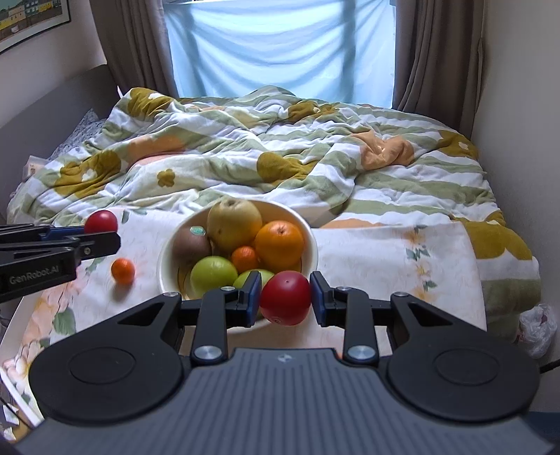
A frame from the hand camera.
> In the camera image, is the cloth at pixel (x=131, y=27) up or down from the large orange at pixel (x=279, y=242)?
up
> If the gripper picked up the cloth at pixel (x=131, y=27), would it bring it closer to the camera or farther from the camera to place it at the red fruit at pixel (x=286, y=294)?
closer
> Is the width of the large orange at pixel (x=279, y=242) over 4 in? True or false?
false
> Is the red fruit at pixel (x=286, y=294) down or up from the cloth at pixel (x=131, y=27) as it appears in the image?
down
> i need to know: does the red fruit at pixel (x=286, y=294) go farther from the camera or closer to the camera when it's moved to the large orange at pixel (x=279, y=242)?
farther
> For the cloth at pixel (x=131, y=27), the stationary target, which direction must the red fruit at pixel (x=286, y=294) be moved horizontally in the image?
left
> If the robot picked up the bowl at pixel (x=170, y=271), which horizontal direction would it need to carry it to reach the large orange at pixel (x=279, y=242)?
right
